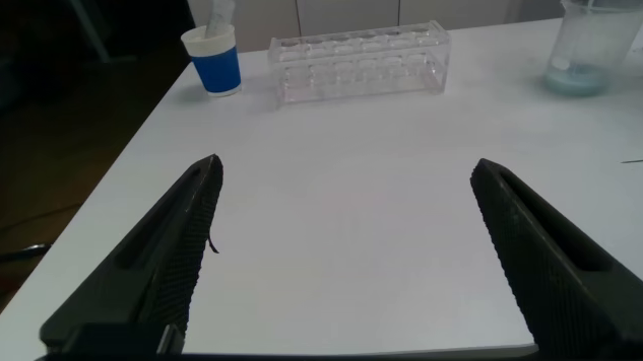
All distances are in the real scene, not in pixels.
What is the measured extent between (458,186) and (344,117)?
0.582ft

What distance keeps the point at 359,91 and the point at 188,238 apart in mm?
414

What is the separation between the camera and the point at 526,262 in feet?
0.28

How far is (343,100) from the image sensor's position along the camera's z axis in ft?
1.53

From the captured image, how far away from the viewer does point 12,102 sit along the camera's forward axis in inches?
99.23

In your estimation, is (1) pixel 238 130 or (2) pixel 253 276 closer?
(2) pixel 253 276

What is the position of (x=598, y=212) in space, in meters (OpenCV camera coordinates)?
(0.235, 0.027, 0.280)

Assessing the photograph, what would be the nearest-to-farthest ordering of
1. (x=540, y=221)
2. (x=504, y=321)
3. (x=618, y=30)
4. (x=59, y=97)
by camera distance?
1. (x=540, y=221)
2. (x=504, y=321)
3. (x=618, y=30)
4. (x=59, y=97)

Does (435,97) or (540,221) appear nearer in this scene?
(540,221)

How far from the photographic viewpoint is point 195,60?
0.48m

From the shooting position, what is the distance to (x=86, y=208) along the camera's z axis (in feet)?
1.14

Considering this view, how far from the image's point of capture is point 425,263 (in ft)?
0.85

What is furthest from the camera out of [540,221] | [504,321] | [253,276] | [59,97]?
[59,97]

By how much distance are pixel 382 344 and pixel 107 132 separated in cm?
236.5

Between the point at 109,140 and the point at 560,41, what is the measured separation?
225.2cm

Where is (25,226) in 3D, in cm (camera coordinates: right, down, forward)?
(-136.6, 21.3, 148.1)

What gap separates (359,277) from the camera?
0.837 ft

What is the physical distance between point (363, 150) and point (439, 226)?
13.0 cm

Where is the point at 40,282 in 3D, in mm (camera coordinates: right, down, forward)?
(-244, 89, 278)

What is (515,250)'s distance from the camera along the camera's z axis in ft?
0.30

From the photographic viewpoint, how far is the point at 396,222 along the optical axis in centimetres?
29.3

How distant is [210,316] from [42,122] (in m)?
2.81

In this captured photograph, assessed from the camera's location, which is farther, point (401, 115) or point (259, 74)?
point (259, 74)
